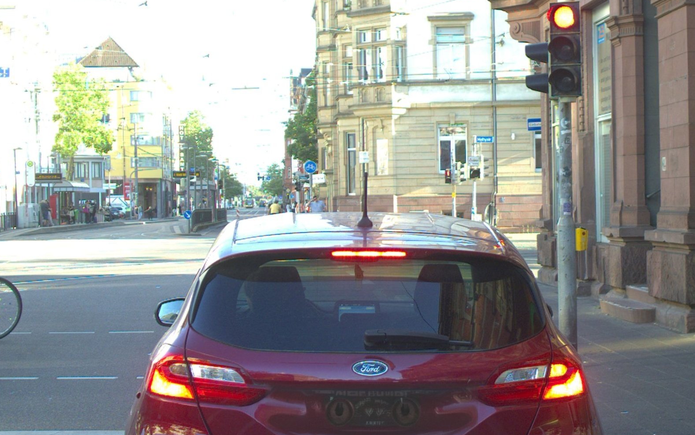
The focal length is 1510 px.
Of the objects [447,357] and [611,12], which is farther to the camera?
[611,12]

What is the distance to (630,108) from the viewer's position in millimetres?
18368

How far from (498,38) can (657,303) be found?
47.0m

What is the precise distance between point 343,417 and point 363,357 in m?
0.21

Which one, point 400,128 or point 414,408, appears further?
point 400,128

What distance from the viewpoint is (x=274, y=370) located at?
16.1 ft

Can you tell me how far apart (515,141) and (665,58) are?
148 feet

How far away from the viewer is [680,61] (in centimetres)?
1594

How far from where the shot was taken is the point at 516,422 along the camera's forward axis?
16.0ft

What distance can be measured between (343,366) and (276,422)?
11.1 inches

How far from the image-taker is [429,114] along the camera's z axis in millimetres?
63444

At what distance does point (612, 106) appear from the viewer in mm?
20437

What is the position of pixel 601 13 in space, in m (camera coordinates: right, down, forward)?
(3.45, -2.75, 20.46)

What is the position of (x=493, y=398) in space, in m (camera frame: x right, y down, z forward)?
(0.48, 0.59, 4.91)

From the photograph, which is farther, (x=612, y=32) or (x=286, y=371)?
(x=612, y=32)

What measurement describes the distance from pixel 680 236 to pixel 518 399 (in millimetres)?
11056

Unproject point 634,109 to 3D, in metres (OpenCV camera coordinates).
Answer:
(3.47, -1.29, 18.17)

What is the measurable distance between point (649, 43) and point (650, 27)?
18 centimetres

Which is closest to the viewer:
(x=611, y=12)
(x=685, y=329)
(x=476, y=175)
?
(x=685, y=329)

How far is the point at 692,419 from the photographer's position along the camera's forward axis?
9844 millimetres

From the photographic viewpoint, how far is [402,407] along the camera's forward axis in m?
4.88

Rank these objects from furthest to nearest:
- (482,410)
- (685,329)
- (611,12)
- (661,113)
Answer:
1. (611,12)
2. (661,113)
3. (685,329)
4. (482,410)

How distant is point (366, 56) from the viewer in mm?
64282
